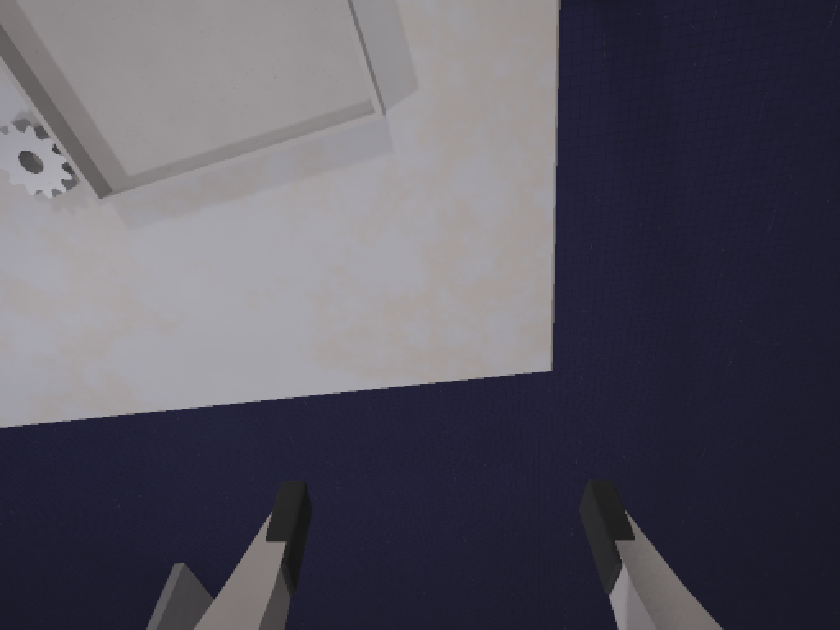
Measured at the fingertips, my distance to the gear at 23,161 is 31.8 cm.
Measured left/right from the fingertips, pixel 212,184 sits 13.4 cm left.
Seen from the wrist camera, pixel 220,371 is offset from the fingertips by 16.5 cm left.
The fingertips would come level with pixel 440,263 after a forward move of 21.9 cm.
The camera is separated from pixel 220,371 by 37.8 cm.
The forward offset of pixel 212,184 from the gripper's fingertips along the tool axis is 22.0 cm.
